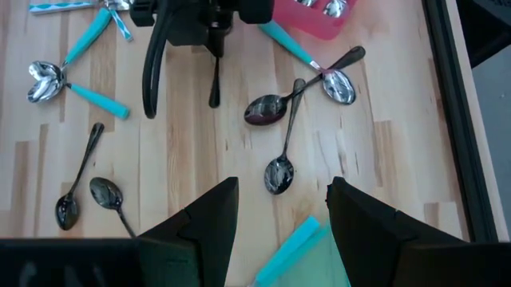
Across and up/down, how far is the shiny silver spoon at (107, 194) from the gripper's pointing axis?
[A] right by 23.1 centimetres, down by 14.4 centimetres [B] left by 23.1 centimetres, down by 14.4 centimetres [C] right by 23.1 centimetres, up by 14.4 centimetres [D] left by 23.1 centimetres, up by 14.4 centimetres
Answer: B
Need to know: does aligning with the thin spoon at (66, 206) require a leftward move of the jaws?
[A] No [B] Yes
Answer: B
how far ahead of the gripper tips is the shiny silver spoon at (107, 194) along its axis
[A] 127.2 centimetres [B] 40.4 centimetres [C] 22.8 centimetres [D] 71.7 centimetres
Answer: C
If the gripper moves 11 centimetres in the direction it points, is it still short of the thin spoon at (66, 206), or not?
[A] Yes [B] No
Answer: A
